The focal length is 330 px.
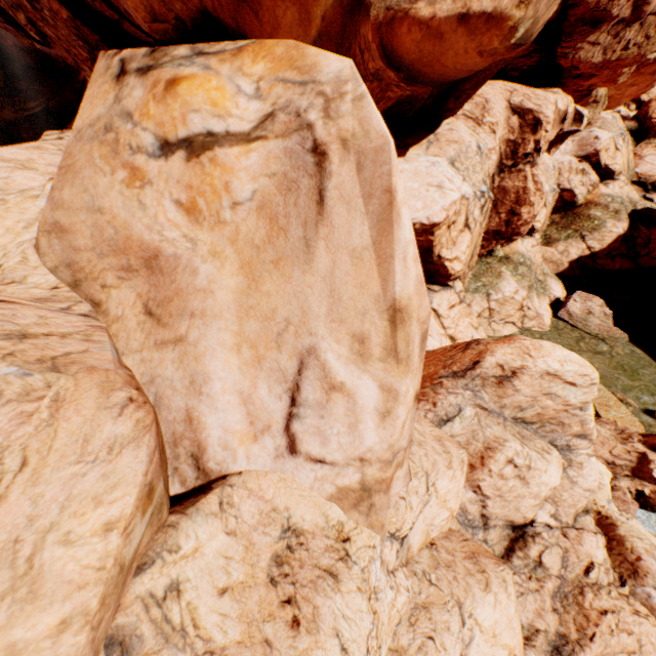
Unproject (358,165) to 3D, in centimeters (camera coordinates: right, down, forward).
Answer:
(29, -157, 317)

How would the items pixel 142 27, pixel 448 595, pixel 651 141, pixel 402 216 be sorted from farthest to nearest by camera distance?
pixel 651 141, pixel 142 27, pixel 448 595, pixel 402 216

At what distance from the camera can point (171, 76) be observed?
13.1 ft

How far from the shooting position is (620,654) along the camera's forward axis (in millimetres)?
6867

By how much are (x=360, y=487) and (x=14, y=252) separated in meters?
5.80

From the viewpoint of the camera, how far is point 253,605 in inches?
107

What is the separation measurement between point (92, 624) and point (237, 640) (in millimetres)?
1094

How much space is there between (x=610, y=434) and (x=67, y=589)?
51.4 feet

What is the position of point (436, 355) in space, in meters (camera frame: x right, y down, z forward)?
(3.24, 0.81, 9.81)

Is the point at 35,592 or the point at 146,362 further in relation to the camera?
the point at 146,362

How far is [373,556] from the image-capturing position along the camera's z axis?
3395mm

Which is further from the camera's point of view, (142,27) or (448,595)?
(142,27)

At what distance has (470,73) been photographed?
31.2 ft

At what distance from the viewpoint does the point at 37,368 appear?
291 centimetres

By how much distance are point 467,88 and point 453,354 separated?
9619 mm

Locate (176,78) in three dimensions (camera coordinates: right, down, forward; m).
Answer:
(-1.81, -2.99, 3.94)

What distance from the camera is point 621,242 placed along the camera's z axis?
2408 centimetres

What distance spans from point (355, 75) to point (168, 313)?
3312mm

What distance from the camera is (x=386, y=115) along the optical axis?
11.8 m

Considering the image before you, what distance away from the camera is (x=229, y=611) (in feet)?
8.79

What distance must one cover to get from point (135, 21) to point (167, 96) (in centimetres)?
874

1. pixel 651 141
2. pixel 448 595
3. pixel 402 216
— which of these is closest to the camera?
pixel 402 216

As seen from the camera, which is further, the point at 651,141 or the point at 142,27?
the point at 651,141
